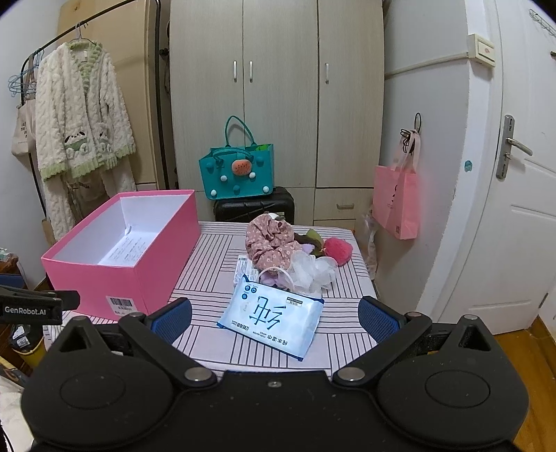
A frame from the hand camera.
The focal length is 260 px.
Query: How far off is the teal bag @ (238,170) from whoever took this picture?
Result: The depth is 98.6 cm.
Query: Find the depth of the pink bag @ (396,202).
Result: I'd estimate 92.6 cm.
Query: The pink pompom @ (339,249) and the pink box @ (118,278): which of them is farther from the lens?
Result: The pink pompom, by depth.
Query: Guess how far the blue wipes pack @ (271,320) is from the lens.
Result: Estimated at 31.9 cm.
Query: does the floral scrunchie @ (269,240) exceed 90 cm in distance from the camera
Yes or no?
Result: no
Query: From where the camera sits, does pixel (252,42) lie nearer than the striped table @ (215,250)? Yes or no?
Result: no
